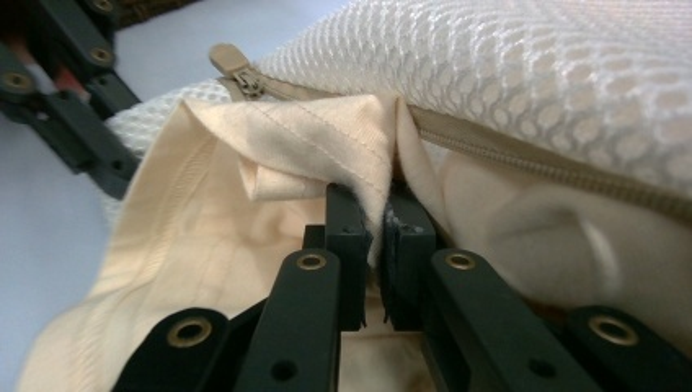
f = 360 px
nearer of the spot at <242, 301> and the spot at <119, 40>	the spot at <242, 301>
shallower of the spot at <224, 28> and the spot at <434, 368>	the spot at <434, 368>
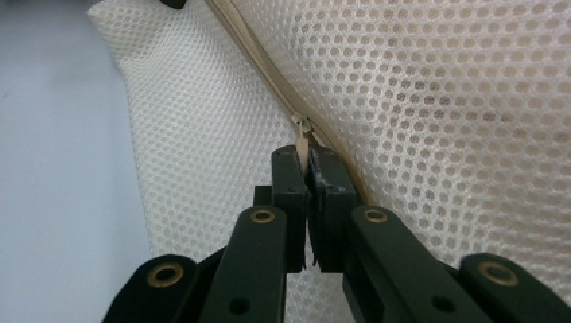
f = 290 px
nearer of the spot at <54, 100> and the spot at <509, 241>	the spot at <509, 241>
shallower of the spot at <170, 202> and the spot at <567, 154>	the spot at <567, 154>
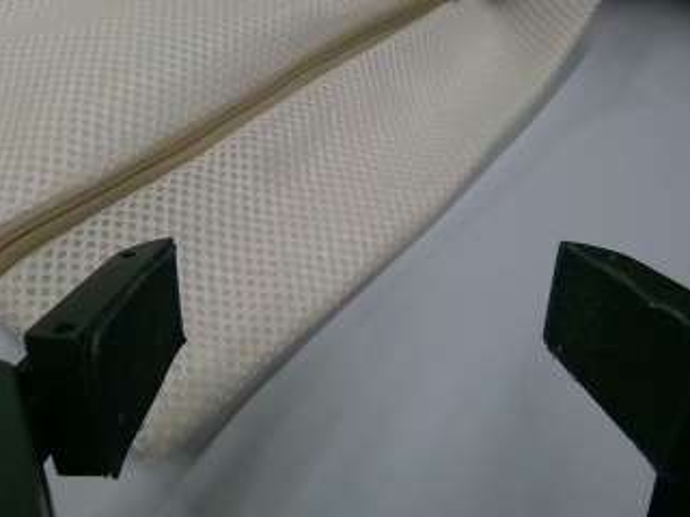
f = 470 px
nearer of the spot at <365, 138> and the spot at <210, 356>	the spot at <210, 356>
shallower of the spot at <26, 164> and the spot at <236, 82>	the spot at <26, 164>
